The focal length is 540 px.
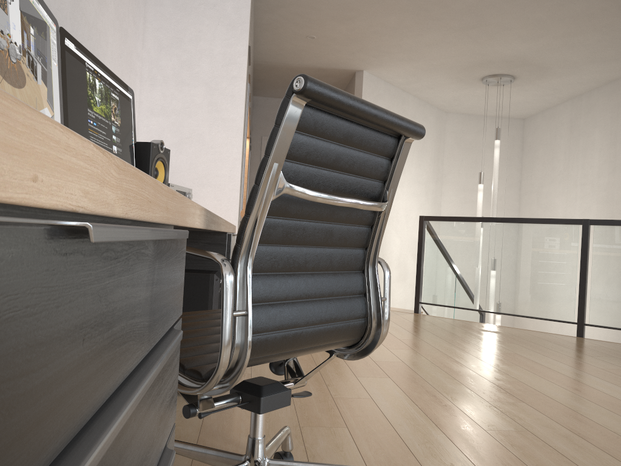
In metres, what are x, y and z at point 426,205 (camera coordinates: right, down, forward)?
(1.65, -0.39, 7.65)

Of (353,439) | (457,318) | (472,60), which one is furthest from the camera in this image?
(457,318)

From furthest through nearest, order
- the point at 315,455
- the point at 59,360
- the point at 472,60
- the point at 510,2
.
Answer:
the point at 472,60 > the point at 510,2 > the point at 315,455 > the point at 59,360

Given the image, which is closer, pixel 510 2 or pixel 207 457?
pixel 207 457

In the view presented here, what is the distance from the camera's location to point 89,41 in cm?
215

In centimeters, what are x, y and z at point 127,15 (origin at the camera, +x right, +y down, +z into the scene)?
(-92, -109, 271)

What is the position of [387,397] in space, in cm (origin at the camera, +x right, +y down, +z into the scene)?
(35, 75, 245)

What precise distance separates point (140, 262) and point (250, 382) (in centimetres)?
87

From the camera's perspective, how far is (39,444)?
0.25m

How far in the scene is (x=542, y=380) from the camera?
9.68ft

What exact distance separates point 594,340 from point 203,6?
3903 mm

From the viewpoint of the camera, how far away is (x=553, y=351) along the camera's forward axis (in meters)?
3.82

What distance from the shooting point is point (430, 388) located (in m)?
2.64

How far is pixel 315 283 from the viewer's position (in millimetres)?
1204

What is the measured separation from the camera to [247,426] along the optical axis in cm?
197

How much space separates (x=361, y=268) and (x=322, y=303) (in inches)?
7.2

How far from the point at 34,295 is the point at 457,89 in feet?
23.4

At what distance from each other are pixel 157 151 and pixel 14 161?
2258mm

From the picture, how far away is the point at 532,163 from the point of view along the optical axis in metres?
7.86

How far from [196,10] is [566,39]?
364 centimetres

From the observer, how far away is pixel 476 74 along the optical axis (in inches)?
245

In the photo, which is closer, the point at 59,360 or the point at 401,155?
the point at 59,360

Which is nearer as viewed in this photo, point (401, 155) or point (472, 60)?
point (401, 155)
